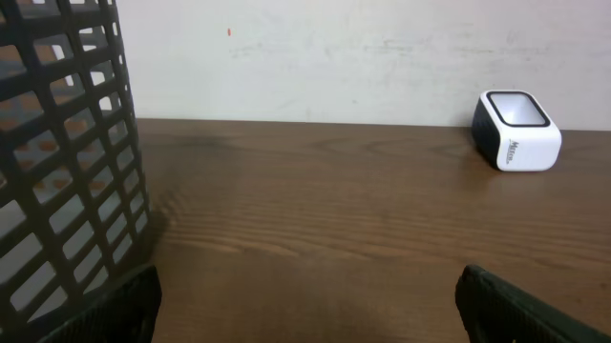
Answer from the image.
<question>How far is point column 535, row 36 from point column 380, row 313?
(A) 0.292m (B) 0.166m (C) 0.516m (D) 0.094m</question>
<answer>C</answer>
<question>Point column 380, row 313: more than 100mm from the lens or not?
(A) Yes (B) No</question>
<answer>A</answer>
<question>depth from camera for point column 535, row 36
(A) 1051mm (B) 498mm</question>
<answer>B</answer>
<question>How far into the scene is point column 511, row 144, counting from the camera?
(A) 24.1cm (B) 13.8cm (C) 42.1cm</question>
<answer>C</answer>
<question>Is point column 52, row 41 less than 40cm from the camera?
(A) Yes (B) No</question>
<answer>A</answer>
